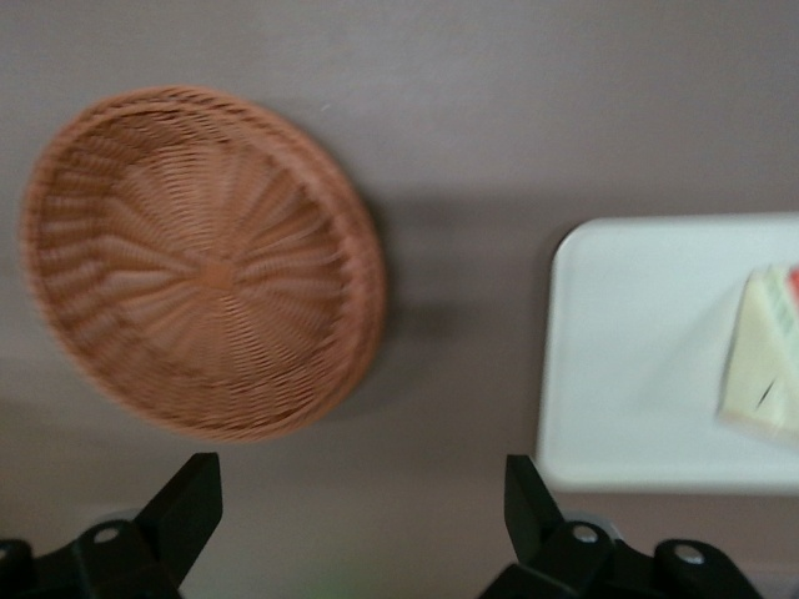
The real width of the reddish-brown wicker basket at (204, 262) is roughly 28.7 cm.
The camera sees the reddish-brown wicker basket at (204, 262) at a depth of 41.9 cm.
